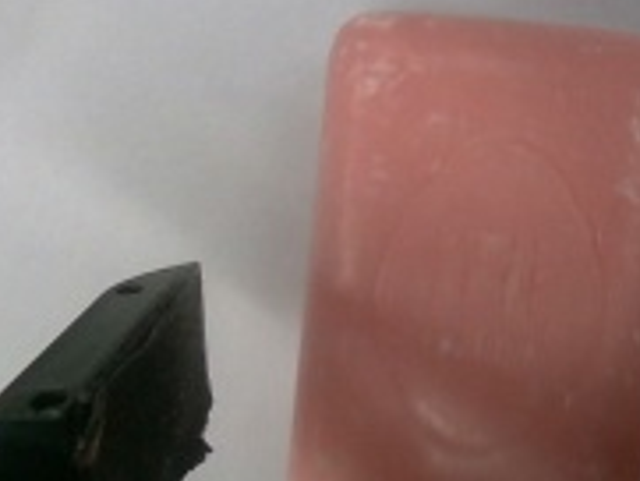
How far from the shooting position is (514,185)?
103 millimetres

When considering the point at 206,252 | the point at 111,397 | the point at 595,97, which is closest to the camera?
the point at 111,397

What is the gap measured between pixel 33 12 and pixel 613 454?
12.4 cm

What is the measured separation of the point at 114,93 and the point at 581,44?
3.25 inches

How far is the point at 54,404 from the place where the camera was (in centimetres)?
7.0

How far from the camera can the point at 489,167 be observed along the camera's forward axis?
0.10 m

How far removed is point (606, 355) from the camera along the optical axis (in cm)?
10.3

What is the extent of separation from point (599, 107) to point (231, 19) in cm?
6.9

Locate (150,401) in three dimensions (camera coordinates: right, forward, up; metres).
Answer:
(-0.018, 0.082, -0.017)

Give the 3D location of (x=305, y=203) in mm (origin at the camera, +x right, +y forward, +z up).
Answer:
(-2, 139, 6)

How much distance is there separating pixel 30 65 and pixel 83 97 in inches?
0.45

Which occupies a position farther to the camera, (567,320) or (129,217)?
(129,217)

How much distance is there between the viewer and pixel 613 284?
0.10 metres

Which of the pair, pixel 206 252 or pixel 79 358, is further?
pixel 206 252

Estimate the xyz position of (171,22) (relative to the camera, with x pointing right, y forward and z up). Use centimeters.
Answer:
(-2.6, 14.2, 3.9)

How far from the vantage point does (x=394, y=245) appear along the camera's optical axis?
108mm

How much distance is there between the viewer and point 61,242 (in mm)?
146

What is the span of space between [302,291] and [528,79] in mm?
57

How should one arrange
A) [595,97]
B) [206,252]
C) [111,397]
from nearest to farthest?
[111,397] < [595,97] < [206,252]

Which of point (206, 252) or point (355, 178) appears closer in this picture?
point (355, 178)

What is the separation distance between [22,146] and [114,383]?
0.09 meters

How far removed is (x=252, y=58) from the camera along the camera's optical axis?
0.14 meters

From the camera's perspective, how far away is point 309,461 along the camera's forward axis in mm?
113
